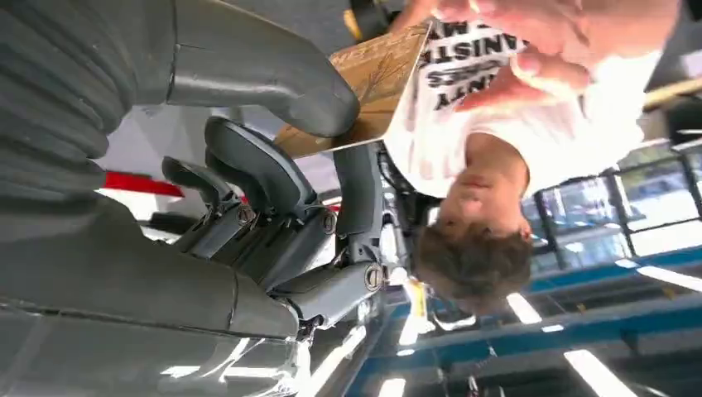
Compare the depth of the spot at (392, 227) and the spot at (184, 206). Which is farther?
the spot at (392, 227)

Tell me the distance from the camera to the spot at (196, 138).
4.2 feet

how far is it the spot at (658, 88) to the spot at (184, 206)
8.4 feet

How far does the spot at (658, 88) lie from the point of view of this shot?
6.6 feet

